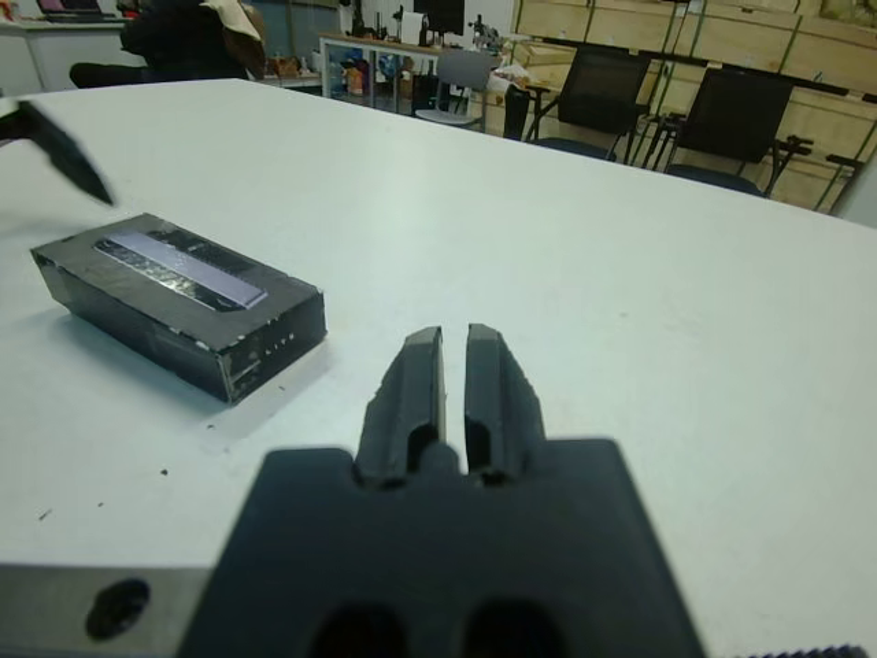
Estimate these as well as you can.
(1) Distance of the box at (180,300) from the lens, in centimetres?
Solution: ~15.9 centimetres
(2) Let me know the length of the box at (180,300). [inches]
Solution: ~4.8 inches
